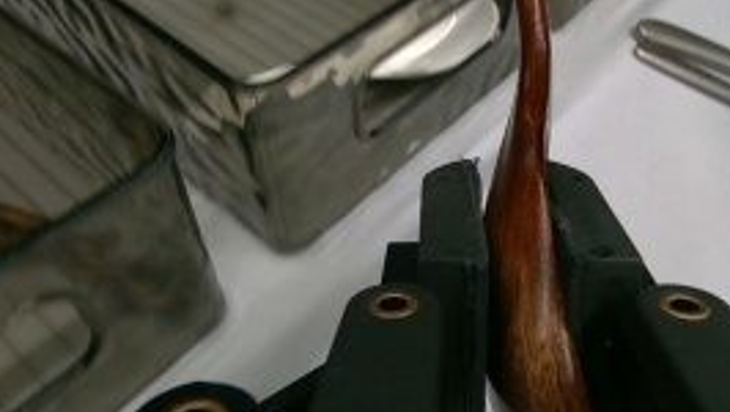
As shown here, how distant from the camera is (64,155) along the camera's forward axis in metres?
0.227

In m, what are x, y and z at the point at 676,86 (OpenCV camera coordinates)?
(0.143, -0.055, 0.254)

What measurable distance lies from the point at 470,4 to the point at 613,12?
0.137 meters

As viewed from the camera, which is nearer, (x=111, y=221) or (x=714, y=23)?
(x=111, y=221)

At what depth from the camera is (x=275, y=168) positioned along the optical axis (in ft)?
0.566

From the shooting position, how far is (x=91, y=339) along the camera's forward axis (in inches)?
6.04

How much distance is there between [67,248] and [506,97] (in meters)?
0.181

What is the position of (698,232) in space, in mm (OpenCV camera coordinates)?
(124, 10, 207)

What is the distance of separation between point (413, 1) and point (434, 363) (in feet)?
0.427

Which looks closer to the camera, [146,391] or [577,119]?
[146,391]

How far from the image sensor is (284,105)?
0.155 meters

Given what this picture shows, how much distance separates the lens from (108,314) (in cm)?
15.1

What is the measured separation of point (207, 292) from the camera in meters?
0.178

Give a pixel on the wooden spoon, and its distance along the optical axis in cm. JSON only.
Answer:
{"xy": [528, 160], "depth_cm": 9.0}

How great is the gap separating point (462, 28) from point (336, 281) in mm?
96

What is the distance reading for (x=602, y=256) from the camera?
0.075 meters

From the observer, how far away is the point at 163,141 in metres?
0.138

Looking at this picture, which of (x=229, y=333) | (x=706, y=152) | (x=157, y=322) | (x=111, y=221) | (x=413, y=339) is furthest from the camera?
(x=706, y=152)
